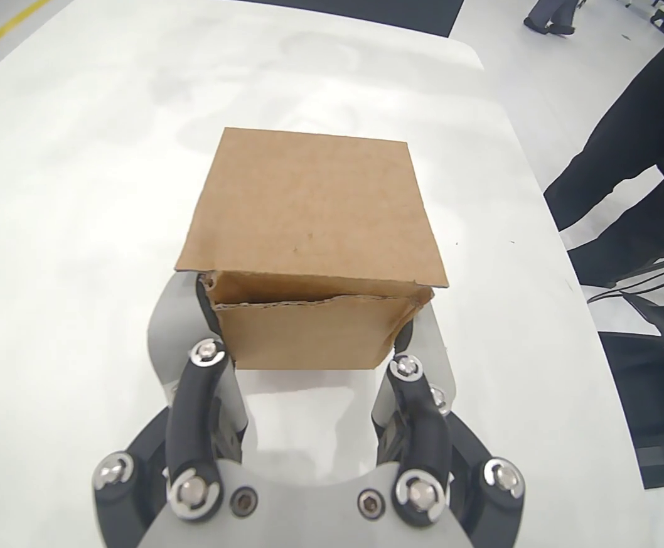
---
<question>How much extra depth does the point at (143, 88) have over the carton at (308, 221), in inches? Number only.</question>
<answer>7.7</answer>
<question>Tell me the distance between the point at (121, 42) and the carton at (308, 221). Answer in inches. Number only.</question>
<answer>16.8</answer>
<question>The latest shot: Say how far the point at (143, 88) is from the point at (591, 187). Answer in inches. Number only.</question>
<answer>43.1</answer>
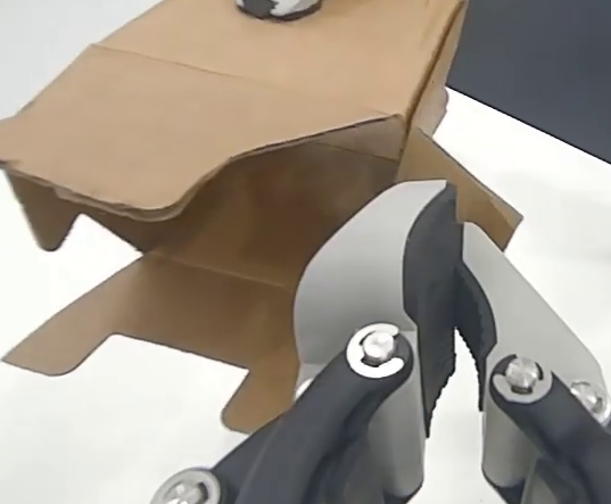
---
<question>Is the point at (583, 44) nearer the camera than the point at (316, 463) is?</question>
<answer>no</answer>
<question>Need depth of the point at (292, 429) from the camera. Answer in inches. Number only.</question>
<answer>3.4</answer>
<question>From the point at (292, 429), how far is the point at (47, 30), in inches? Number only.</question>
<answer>73.2</answer>
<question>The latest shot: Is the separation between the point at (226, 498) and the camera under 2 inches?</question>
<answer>no</answer>
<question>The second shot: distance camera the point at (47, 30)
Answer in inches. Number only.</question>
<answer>66.1</answer>
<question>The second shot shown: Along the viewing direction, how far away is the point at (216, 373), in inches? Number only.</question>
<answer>17.2</answer>
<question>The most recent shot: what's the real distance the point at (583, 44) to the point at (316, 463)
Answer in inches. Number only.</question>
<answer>45.5</answer>
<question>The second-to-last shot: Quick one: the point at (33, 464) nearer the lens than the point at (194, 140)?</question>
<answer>yes</answer>
